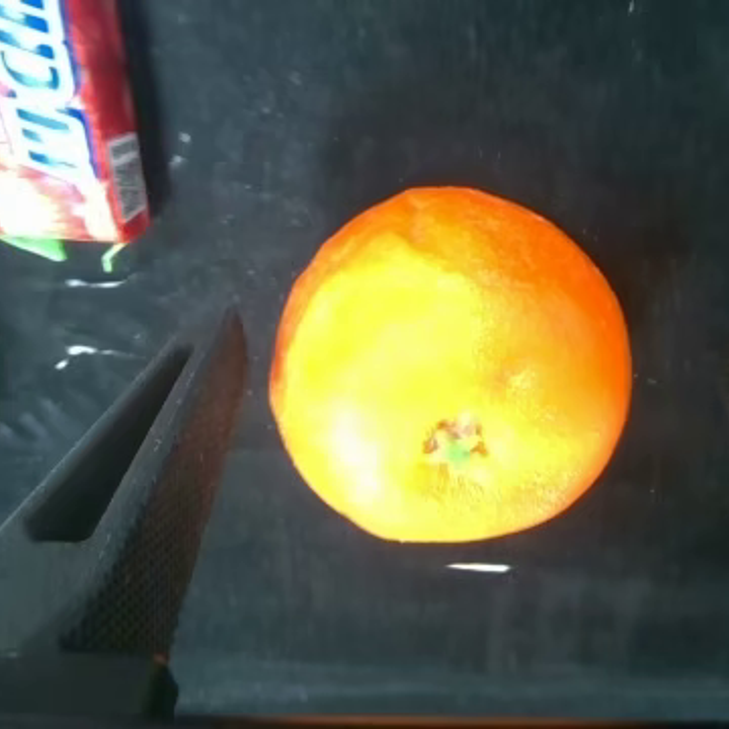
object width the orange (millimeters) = 67
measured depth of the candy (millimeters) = 121
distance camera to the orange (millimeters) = 112
